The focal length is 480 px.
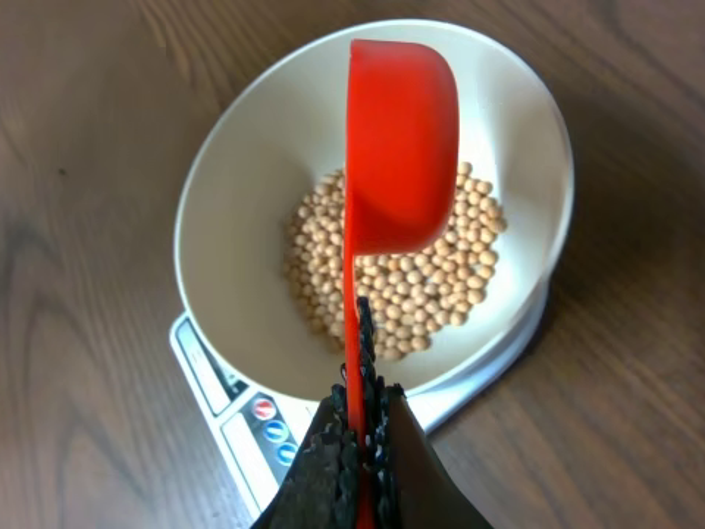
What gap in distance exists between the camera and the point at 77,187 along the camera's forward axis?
0.42 m

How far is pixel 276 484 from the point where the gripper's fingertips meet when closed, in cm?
18.2

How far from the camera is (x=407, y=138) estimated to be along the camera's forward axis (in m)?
0.11

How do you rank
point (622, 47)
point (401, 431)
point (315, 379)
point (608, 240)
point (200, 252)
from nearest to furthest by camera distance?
point (401, 431), point (315, 379), point (200, 252), point (608, 240), point (622, 47)

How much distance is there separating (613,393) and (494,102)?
0.14m

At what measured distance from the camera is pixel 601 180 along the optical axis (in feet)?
0.84

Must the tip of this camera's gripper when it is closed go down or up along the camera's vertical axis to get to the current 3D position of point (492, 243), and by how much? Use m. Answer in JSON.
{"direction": "up", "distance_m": 0.044}

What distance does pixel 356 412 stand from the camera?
0.08 meters

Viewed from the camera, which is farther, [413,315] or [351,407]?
[413,315]

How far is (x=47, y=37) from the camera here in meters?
0.53

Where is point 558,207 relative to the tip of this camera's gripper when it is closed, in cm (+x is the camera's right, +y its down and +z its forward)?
(7.0, -5.3, 6.5)

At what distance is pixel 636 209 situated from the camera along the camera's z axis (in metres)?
0.24

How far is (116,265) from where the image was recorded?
37.0 centimetres

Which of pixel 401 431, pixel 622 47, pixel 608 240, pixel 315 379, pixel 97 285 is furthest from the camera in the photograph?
pixel 97 285

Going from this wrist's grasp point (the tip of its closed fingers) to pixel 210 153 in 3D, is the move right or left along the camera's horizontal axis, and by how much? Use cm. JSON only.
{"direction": "left", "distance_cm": 6.7}

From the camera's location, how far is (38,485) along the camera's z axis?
1.086 ft

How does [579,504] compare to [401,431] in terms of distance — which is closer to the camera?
[401,431]

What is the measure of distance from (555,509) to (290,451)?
5.19 inches

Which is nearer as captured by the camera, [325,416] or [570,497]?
[325,416]

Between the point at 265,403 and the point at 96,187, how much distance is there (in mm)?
267

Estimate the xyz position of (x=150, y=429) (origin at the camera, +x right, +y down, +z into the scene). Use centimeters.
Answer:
(-13.2, 10.8, 31.0)

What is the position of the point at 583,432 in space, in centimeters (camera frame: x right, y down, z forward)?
(10.8, 7.8, 22.2)

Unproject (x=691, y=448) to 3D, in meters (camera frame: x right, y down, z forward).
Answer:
(0.147, 0.080, 0.206)

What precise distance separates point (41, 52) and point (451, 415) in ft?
1.90

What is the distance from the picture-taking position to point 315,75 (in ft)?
0.77

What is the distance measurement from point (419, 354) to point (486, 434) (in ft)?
0.19

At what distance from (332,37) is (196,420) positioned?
23.7 centimetres
